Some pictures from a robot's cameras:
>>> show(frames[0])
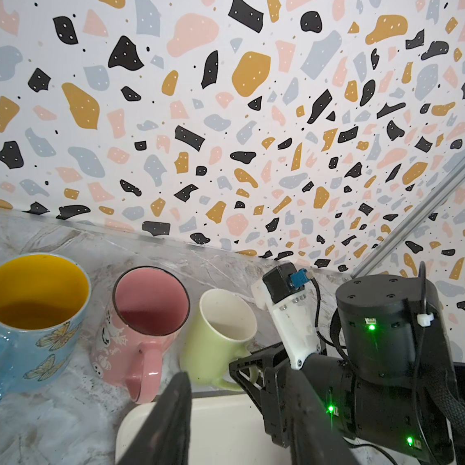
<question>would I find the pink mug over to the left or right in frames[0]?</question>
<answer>left</answer>
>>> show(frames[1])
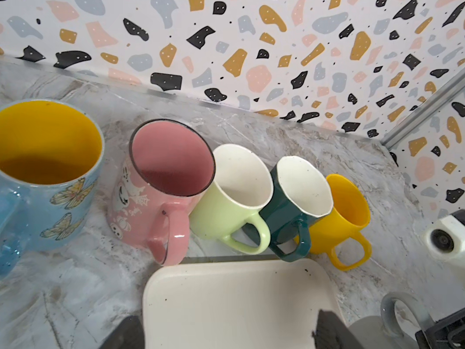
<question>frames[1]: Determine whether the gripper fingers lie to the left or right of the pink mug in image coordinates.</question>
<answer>right</answer>
